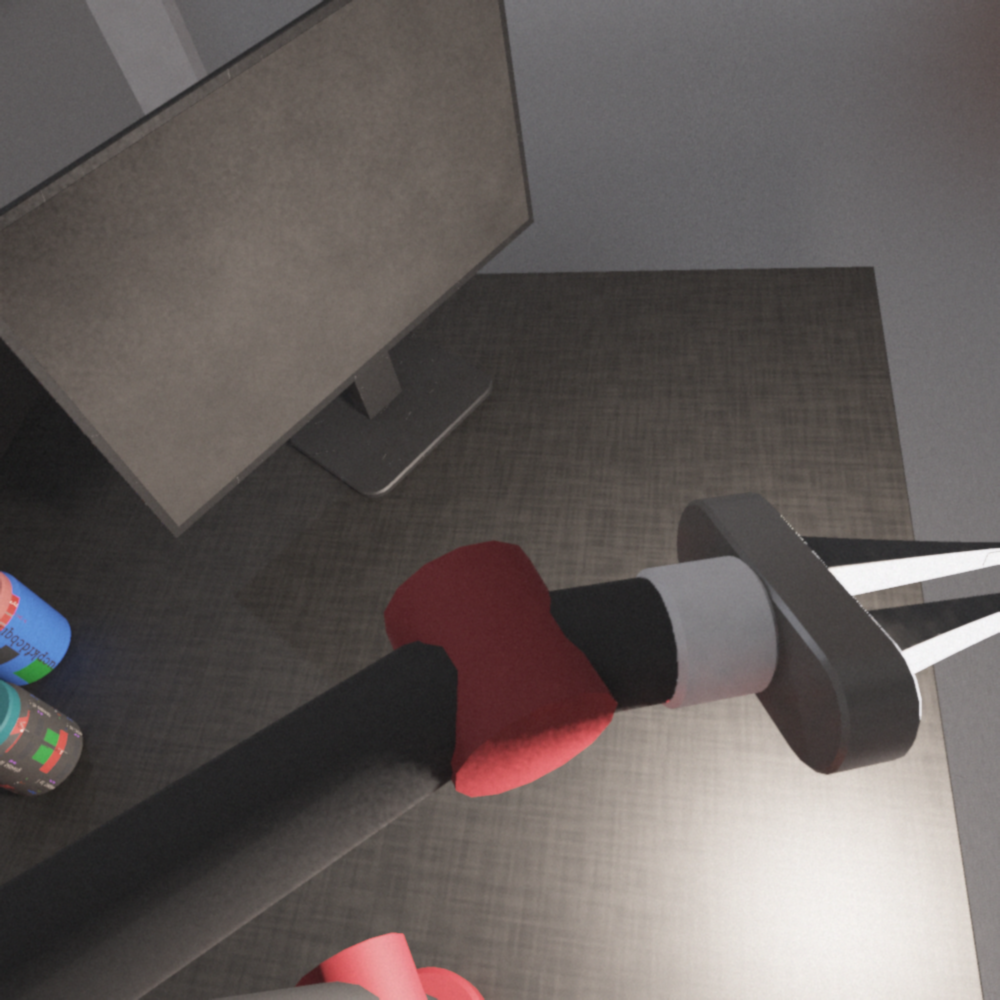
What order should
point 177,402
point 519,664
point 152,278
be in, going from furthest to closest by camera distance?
point 177,402 > point 152,278 > point 519,664

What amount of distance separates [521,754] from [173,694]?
0.631 m

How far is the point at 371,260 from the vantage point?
2.859 ft

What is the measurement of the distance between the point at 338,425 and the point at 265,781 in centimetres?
76.0

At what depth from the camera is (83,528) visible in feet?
3.263

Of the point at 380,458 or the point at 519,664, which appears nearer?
the point at 519,664

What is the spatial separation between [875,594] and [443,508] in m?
0.450

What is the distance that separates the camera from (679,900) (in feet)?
2.222

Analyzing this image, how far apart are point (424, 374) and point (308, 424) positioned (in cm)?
15.5

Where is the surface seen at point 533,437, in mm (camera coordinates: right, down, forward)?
(39, -73, 973)

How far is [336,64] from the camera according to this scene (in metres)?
0.727

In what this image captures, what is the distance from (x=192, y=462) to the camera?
0.819 metres

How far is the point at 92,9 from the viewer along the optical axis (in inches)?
101.04

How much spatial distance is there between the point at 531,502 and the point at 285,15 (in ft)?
9.769

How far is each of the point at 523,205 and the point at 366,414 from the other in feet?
1.047

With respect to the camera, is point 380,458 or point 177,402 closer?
point 177,402

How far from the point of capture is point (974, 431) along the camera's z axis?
5.415 feet

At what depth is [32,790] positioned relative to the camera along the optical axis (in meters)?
0.794

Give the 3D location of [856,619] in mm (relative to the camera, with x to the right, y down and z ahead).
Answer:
(144, 48, 338)

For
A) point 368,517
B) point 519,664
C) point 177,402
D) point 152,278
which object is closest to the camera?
point 519,664

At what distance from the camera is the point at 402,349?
42.26 inches

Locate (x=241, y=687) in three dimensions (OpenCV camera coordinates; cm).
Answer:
(-26.1, 18.9, 84.4)
